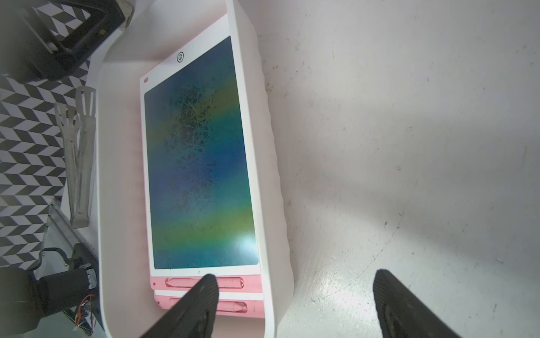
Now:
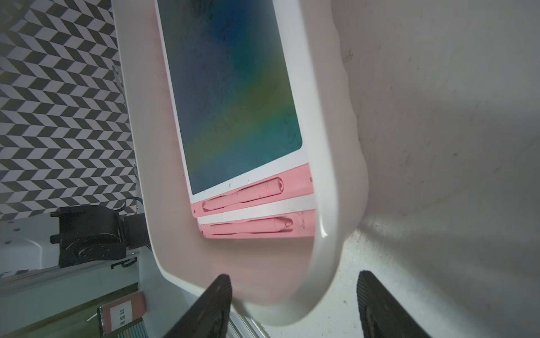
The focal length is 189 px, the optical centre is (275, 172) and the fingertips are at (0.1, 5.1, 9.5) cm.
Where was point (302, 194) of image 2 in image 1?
[255, 291]
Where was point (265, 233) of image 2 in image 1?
[225, 311]
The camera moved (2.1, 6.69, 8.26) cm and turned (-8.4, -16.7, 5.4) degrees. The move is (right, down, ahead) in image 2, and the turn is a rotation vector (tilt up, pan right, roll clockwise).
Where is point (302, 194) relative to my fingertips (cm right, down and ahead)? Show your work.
Same point in image 1: (255, 291)
Lens distortion: small, but non-square pixels can throw off triangulation
Depth: about 10.2 cm
Right of the camera = (x - centre x) * depth / focal length = (302 - 275) * 10.2 / 189 = 1.5 cm
Down from the camera = (y - centre y) * depth / focal length = (194 - 172) * 10.2 / 189 = 1.2 cm
From the fingertips = (right, down, depth) - fingertips = (1.5, 1.2, 10.2) - (0.1, 5.1, 9.5) = (1.4, -3.9, 0.7) cm
Is that point where the fingertips would close? no
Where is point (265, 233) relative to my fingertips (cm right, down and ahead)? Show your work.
Same point in image 1: (225, 311)
Lens distortion: small, but non-square pixels can throw off triangulation
Depth: about 12.2 cm
Right of the camera: about -0.7 cm
Down from the camera: about 3.7 cm
From the fingertips = (right, down, depth) - fingertips = (-0.7, 3.7, 12.2) - (0.1, 5.1, 9.5) = (-0.8, -1.4, 2.7) cm
Is that point where the fingertips would close? no
